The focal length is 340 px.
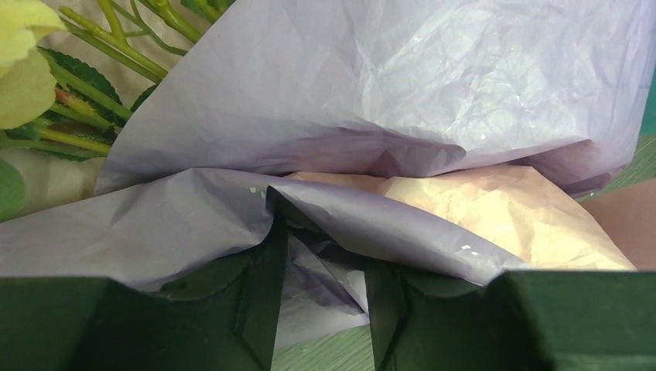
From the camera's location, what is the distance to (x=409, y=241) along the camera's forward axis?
0.078m

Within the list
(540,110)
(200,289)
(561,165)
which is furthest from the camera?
(561,165)

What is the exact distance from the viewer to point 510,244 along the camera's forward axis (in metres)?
0.095

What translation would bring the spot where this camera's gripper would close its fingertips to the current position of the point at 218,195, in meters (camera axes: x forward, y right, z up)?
(-0.061, -0.026, 0.016)

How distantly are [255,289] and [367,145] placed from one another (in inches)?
1.85

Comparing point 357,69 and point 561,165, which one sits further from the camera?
point 561,165

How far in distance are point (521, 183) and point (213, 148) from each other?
9.4 centimetres

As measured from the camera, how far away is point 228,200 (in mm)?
87

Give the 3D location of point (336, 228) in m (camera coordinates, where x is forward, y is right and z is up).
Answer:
(0.083, 0.002, -0.010)

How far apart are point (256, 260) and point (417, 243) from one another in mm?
43

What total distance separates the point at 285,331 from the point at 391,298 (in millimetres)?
78

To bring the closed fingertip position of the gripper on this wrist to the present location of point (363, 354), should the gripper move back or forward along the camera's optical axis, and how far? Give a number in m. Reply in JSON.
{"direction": "forward", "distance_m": 0.025}

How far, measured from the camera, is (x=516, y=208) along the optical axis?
9.8 centimetres

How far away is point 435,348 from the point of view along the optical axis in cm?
5.6

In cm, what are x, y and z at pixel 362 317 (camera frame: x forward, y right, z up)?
(13.7, 1.4, -5.3)

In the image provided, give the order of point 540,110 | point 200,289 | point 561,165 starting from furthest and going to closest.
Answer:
point 561,165, point 540,110, point 200,289

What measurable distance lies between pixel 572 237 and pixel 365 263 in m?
0.063

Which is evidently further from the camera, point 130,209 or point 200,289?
point 130,209

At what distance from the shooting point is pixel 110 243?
3.61 inches

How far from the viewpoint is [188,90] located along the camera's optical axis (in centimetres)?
8.4

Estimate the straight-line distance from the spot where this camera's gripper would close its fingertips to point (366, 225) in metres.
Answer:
0.072

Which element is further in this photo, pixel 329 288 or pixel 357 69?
pixel 329 288

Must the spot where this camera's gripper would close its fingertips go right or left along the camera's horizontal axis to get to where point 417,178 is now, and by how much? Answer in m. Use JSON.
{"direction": "right", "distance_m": 0.029}

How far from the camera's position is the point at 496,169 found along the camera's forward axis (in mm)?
108

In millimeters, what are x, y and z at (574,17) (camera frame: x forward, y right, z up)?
(86, 64, 45)

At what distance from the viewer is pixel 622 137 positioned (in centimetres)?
10.6
